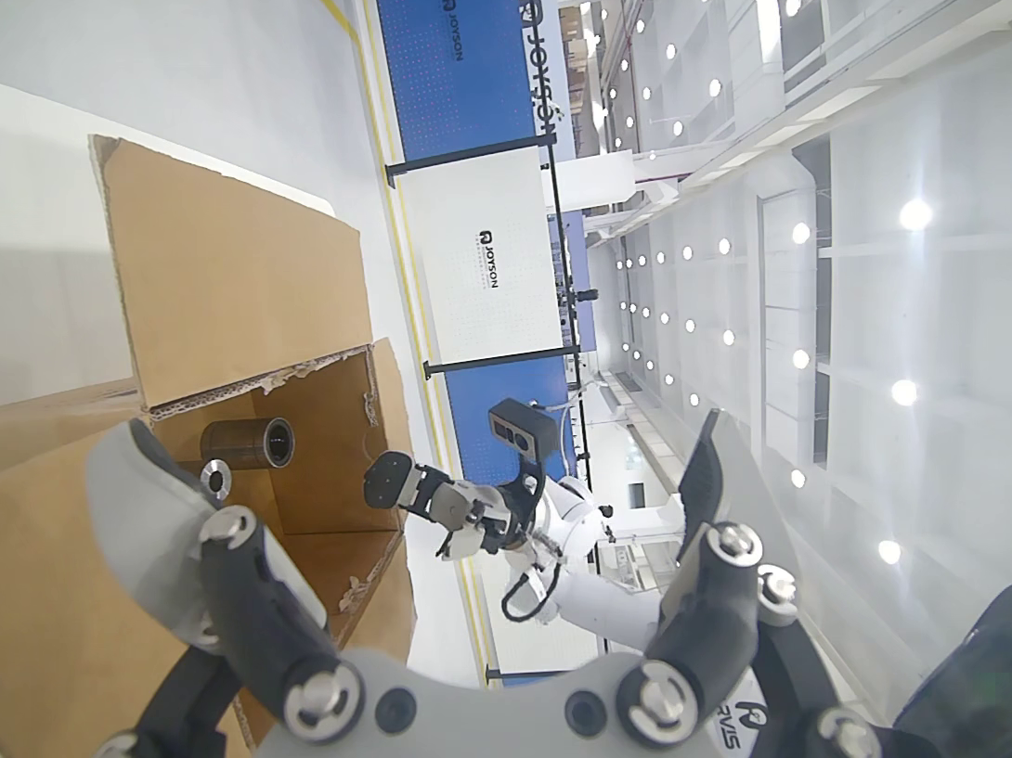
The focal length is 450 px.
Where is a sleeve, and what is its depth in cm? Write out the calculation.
Location: (250, 444)
Endpoints: (246, 418), (248, 469)
Apparent span = sqrt((248 - 246)^2 + (469 - 418)^2) = 51 px
Real span: about 5.2 cm
Depth = focal length * real span / apparent span = 450 * 5.2 / 51 = 45.9 cm
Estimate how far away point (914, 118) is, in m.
3.352
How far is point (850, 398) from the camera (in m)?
4.352
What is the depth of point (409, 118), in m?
2.891
